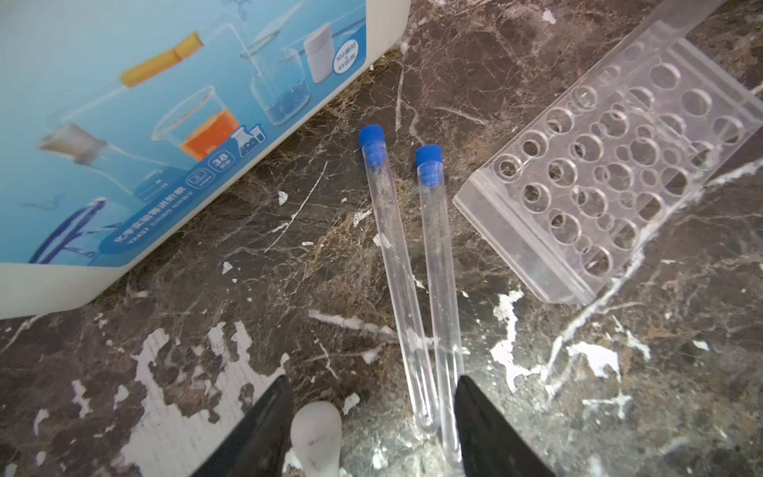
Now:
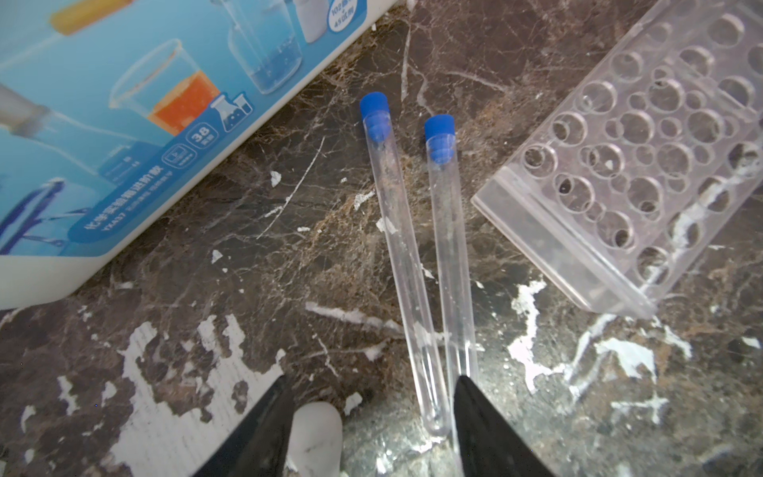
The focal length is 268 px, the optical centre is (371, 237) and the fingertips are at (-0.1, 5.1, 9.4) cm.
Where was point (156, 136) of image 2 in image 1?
[184, 162]
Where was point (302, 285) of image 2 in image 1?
[305, 294]
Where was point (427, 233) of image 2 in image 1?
[418, 247]
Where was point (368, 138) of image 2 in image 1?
[366, 163]
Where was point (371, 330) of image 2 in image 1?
[368, 335]
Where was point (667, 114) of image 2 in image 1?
[616, 139]
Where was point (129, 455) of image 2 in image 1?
[138, 456]
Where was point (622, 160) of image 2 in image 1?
[581, 178]
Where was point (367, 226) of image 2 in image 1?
[365, 241]
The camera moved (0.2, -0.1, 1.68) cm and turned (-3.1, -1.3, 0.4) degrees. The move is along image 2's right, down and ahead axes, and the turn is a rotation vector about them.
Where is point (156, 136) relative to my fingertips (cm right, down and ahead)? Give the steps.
In image 1: (184, 162)
Lens distortion: small
Corrected for the turn = (184, 162) rotated by (3.1, 1.3, -0.4) degrees = (189, 149)
Parallax in x = 189 - 156 = 33 px
Pixels from centre = 189 - 371 = -182 px
Depth = (focal length × move right - pixels from centre × move ahead) / parallax = (268 × 0.2 - (-182) × 1.68) / 33 = (53.6 - (-305.76)) / 33 = 359.36 / 33 = 10.9 cm
Right of the camera ≈ -8.8 cm
Down from the camera ≈ -3.9 cm
Offset = (right, down, depth) - fingertips = (-8.8, -3.9, 10.9) - (-0.1, 5.1, 9.4) = (-8.7, -9.0, 1.5) cm
Between the fingers? no
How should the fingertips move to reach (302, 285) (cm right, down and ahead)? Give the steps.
In image 1: (305, 294)
Lens distortion: small
Corrected for the turn = (305, 294) rotated by (3.1, 1.3, -0.4) degrees = (312, 279)
Parallax in x = 312 - 302 = 10 px
Pixels from centre = 312 - 371 = -59 px
Depth = (focal length × move right - pixels from centre × move ahead) / parallax = (268 × 0.2 - (-59) × 1.68) / 10 = (53.6 - (-99.12)) / 10 = 152.72 / 10 = 15.3 cm
Right of the camera ≈ -3.9 cm
Down from the camera ≈ 2.5 cm
Offset = (right, down, depth) - fingertips = (-3.9, 2.5, 15.3) - (-0.1, 5.1, 9.4) = (-3.8, -2.6, 5.9) cm
Between the fingers? no
